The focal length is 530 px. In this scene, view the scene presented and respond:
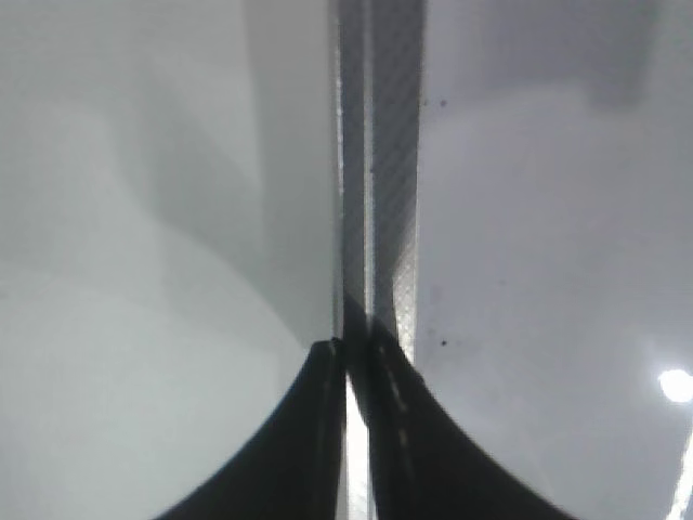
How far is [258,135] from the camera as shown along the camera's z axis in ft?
0.407

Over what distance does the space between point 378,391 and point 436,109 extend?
69mm

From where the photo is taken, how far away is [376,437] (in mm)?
97

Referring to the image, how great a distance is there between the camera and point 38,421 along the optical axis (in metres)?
0.148

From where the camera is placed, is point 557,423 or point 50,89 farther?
point 557,423

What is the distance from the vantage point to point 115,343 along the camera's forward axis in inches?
5.50

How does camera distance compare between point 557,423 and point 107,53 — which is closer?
point 107,53

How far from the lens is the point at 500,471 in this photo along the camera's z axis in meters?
0.072

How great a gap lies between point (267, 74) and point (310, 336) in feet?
0.223

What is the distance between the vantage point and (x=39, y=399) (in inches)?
5.71

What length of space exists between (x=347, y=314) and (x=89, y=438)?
81 mm

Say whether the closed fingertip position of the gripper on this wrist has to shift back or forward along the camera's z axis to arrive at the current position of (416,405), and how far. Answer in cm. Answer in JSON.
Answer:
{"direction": "back", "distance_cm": 3.1}

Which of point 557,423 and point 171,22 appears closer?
point 171,22

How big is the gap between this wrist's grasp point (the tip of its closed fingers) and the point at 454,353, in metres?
0.043

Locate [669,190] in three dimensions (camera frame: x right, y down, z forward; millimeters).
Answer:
(85, -14, 141)

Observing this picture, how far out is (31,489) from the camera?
159 mm

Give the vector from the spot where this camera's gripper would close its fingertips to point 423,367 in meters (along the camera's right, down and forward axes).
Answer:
(0.019, 0.001, 0.033)

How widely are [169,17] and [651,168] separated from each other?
122 mm

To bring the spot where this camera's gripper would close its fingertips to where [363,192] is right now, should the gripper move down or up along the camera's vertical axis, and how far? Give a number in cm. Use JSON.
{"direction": "up", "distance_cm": 4.8}

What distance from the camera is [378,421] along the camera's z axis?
9.5 cm

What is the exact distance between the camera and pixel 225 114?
4.77 inches

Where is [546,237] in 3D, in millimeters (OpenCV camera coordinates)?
(53, -1, 143)

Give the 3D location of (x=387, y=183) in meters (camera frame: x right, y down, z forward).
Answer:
(0.010, -0.015, 0.133)

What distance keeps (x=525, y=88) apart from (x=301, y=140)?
5.5 centimetres
